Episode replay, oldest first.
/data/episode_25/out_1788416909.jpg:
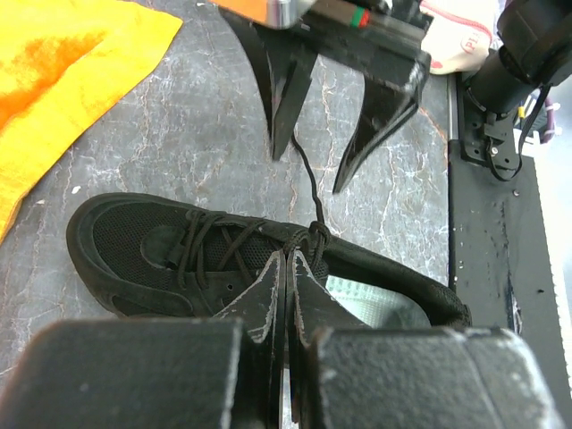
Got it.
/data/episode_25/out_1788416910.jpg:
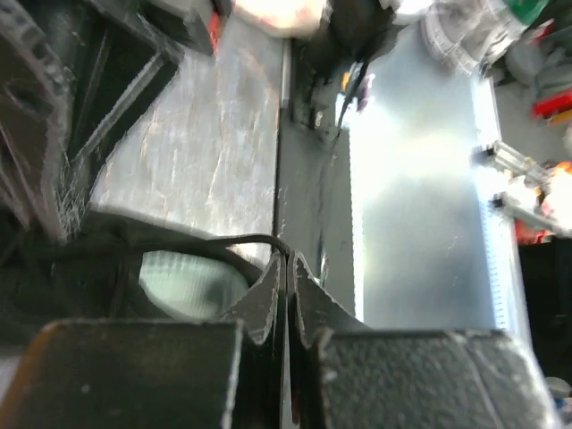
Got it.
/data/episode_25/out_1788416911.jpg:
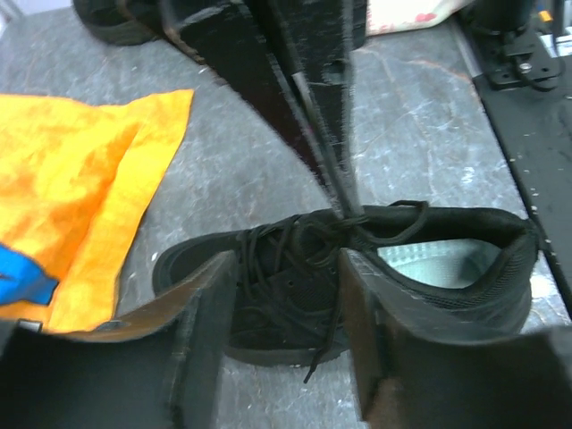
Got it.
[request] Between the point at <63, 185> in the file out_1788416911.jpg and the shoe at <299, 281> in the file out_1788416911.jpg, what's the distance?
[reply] Roughly 24.4 centimeters in a straight line.
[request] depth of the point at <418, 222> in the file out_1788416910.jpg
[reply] Maybe 53.6 centimeters.
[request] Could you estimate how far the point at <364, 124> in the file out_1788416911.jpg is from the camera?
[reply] Approximately 38.6 centimeters.
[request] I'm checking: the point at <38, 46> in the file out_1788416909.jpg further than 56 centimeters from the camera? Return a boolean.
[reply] false
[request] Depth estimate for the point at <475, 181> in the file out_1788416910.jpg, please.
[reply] It's 67.8 centimeters away.
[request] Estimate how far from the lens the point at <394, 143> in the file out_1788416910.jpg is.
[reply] The point at <394, 143> in the file out_1788416910.jpg sits about 54.3 centimeters away.
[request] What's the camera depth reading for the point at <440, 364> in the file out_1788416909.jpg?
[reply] Its depth is about 3.2 centimeters.
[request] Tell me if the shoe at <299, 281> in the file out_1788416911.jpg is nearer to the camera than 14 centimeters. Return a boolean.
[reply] false
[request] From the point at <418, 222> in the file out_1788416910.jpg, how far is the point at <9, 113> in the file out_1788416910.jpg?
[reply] Best guess: 52.8 centimeters.
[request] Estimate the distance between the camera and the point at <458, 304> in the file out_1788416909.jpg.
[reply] Depth: 20.6 centimeters.
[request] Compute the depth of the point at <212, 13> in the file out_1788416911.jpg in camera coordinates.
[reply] Its depth is about 9.1 centimeters.
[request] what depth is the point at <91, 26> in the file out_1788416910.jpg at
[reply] 8.6 centimeters, roughly.
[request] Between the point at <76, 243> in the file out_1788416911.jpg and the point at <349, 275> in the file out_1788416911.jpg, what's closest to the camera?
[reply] The point at <349, 275> in the file out_1788416911.jpg sits closer.
